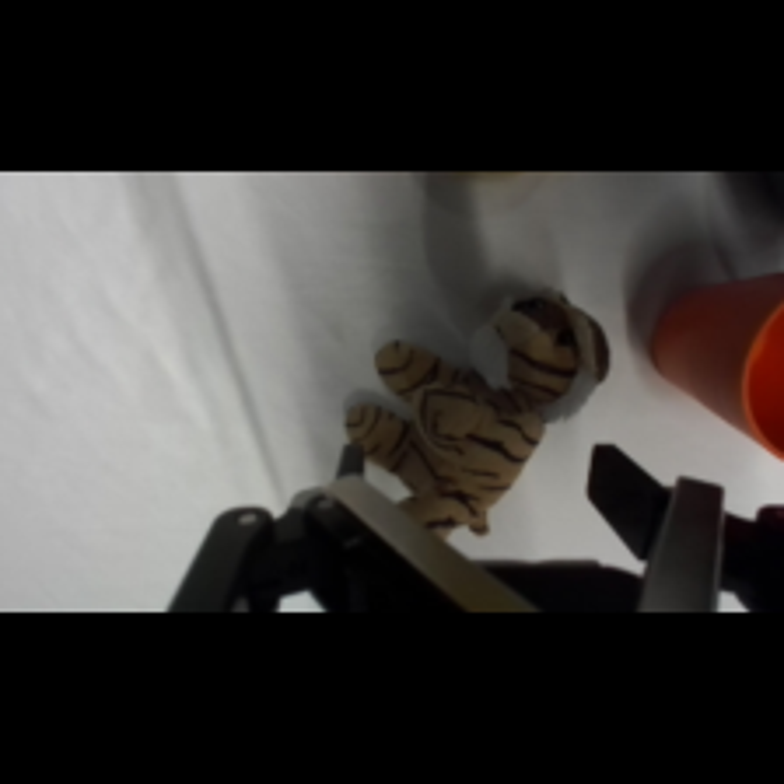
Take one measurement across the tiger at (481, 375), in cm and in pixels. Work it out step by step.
True span ~ 11.7 cm
Edges: (402, 481), (543, 294)
Span in pixels = sqrt((543 - 402)**2 + (481 - 294)**2) = 234 px
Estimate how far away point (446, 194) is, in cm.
21.6
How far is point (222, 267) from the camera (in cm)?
22.9
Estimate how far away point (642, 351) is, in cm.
23.4
